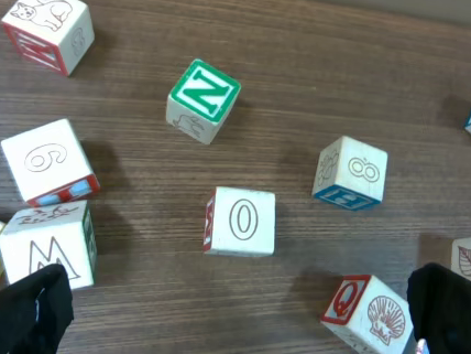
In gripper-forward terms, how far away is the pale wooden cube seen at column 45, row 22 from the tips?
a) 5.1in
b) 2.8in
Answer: a
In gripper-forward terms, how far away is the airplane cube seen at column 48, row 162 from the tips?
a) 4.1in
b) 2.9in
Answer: b
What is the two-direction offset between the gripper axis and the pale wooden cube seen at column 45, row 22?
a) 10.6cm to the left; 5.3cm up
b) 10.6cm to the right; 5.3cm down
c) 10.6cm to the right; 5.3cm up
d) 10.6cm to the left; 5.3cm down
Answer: a
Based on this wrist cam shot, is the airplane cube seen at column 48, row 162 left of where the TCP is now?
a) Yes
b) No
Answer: a
